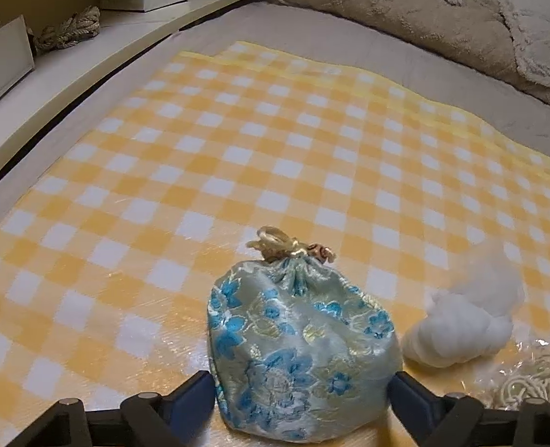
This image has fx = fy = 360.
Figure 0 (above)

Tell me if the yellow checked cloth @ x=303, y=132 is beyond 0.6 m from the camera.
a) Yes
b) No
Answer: b) No
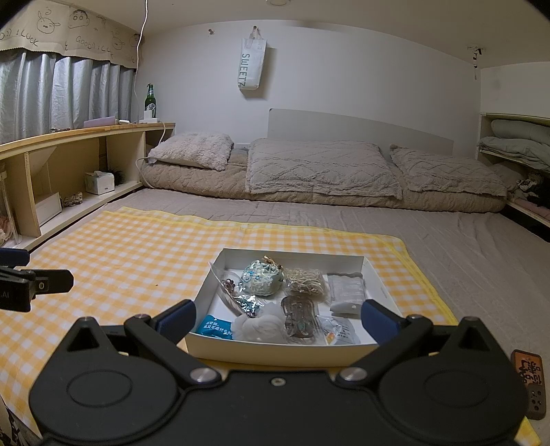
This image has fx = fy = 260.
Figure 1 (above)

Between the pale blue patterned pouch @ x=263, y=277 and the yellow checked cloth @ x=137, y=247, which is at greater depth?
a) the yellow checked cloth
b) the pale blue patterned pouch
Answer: a) the yellow checked cloth
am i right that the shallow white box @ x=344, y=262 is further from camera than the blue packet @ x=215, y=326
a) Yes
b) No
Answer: a) Yes
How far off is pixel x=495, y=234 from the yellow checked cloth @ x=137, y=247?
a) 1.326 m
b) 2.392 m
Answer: a) 1.326 m
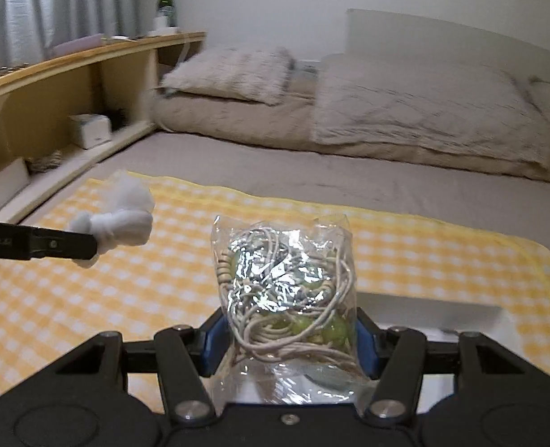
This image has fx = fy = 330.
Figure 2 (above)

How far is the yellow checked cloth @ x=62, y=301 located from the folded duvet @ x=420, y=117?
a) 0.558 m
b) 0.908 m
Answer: b) 0.908 m
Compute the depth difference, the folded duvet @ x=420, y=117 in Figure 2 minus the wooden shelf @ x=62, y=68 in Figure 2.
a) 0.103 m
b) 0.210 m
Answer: b) 0.210 m
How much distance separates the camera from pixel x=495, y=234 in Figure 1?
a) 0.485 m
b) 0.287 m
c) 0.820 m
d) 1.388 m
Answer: c) 0.820 m
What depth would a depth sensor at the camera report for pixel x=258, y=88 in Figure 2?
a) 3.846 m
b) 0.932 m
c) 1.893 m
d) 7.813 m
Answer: b) 0.932 m
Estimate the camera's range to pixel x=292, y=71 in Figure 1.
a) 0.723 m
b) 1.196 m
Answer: b) 1.196 m
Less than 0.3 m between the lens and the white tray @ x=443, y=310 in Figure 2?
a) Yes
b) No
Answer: b) No
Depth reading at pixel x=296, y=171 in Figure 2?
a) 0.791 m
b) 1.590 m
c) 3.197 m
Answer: a) 0.791 m
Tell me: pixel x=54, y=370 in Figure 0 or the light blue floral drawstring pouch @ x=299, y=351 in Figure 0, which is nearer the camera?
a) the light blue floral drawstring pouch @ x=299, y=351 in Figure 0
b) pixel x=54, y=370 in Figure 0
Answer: a) the light blue floral drawstring pouch @ x=299, y=351 in Figure 0
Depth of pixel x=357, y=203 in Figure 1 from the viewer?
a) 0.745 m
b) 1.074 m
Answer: b) 1.074 m
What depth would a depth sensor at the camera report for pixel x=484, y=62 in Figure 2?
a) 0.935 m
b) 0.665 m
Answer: a) 0.935 m
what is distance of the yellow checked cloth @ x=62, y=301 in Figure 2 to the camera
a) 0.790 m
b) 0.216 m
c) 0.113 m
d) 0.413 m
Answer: d) 0.413 m
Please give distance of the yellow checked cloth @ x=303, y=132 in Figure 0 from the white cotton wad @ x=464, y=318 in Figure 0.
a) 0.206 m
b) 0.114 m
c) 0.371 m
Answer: a) 0.206 m
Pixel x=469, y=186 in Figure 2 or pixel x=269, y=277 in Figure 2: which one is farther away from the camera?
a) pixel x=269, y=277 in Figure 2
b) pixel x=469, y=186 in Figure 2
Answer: b) pixel x=469, y=186 in Figure 2
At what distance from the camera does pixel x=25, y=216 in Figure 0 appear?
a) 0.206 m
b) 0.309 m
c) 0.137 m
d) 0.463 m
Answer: a) 0.206 m
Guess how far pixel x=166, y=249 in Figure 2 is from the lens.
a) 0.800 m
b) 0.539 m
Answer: b) 0.539 m
